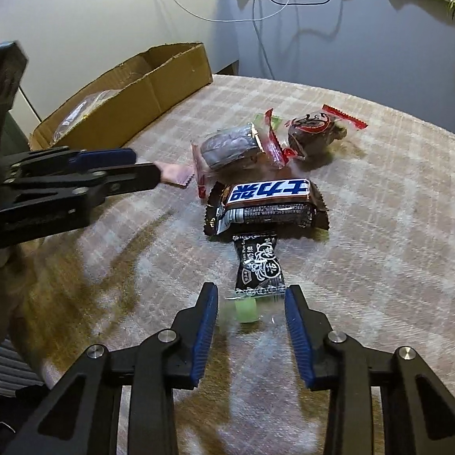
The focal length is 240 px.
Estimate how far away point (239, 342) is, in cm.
12.2
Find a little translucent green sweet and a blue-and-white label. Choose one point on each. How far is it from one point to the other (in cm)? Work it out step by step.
Little translucent green sweet: pixel (247, 310), depth ~ 12.3 cm
Blue-and-white label: pixel (269, 190), depth ~ 15.2 cm
Offset across the image ~ 6.9 cm
Depth offset = 15.2 - 12.3 = 2.9 cm
Distance = sqrt(offset across the image**2 + depth offset**2) = sqrt(6.9**2 + 2.9**2) = 7.5 cm
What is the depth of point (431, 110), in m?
0.461
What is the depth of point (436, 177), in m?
0.162
